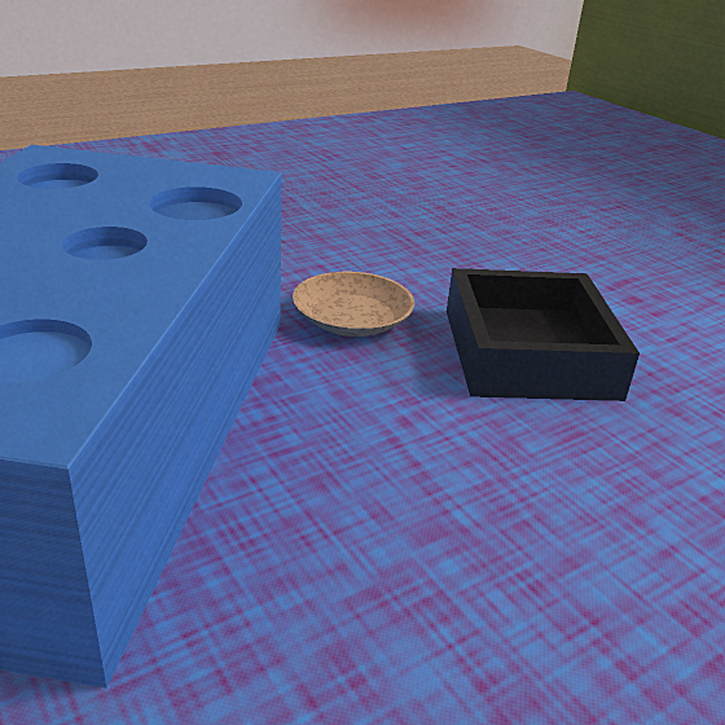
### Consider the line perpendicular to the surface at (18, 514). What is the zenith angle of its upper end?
90°

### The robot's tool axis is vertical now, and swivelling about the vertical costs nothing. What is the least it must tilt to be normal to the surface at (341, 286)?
43°

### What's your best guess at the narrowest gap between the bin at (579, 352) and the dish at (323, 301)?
2 cm

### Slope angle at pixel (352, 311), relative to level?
0°

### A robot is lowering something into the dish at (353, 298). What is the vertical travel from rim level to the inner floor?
1 cm

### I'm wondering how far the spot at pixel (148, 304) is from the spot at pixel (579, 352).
19 cm

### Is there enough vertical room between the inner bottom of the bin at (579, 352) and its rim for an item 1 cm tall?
yes

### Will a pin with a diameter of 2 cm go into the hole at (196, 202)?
yes

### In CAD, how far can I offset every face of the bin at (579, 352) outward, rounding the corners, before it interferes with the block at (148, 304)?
9 cm

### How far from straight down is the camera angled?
58°

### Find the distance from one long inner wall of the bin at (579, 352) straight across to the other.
6 cm

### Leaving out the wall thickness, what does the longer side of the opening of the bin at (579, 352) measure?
7 cm

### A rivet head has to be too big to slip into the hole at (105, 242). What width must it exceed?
3 cm

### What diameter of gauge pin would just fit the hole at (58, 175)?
3 cm

